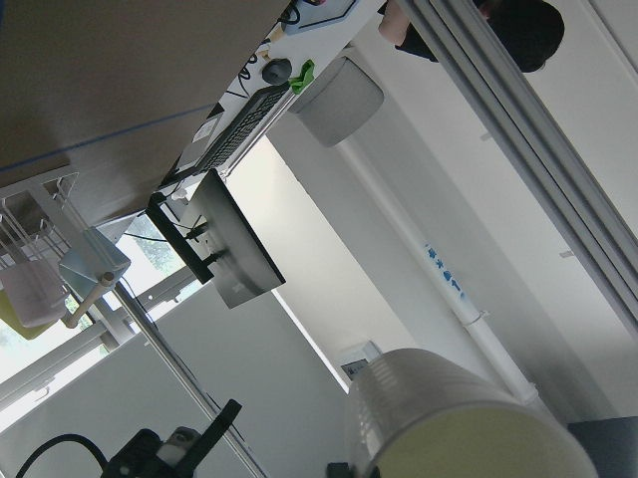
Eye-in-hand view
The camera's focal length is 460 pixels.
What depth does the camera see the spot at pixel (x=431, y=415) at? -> 16.3 centimeters
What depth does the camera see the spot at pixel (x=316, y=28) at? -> 103.9 centimeters
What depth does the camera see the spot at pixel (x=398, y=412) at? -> 17.3 centimeters
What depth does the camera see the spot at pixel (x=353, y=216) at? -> 257.0 centimeters
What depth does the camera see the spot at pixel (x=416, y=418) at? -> 16.4 centimeters
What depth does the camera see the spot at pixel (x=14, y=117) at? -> 48.1 centimeters
